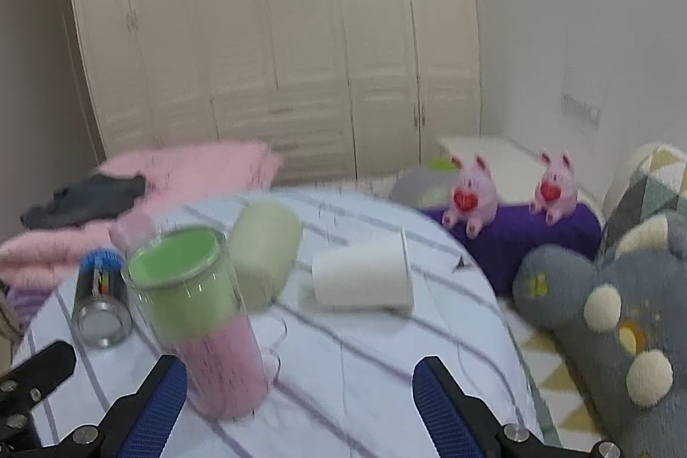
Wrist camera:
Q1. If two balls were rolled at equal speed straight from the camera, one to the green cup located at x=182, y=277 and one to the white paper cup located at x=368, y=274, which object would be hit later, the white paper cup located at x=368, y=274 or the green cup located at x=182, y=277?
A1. the white paper cup

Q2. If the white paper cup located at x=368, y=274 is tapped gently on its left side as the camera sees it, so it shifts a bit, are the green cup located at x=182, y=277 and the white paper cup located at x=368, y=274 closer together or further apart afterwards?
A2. further apart

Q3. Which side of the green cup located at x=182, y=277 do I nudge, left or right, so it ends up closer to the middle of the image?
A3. left

